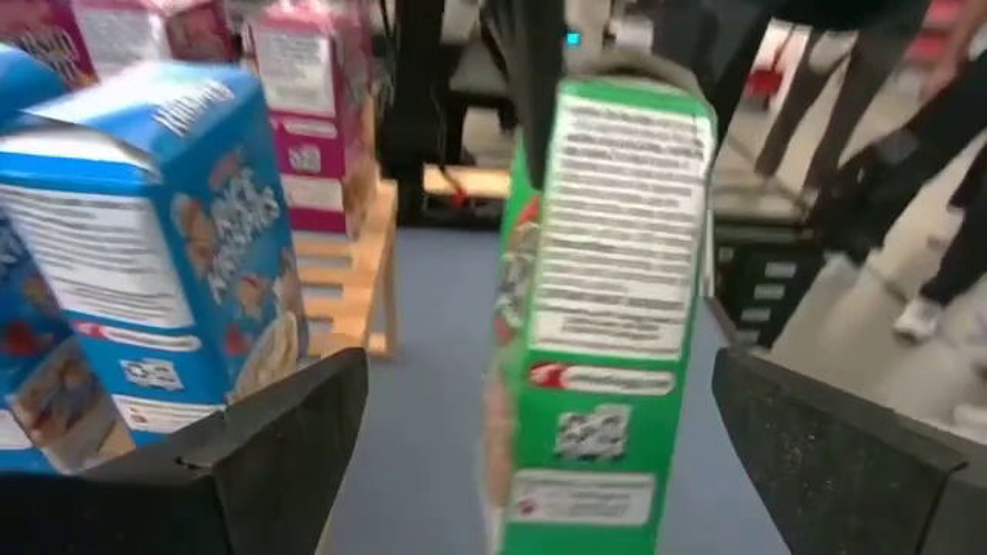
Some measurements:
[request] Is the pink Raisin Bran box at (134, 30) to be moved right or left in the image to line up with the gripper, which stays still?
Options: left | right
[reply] right
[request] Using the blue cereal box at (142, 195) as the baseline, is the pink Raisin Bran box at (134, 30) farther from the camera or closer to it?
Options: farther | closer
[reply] farther
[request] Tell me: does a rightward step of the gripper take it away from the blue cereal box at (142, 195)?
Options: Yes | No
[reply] Yes
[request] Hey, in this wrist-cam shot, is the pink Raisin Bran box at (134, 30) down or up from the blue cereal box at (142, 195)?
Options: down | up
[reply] up
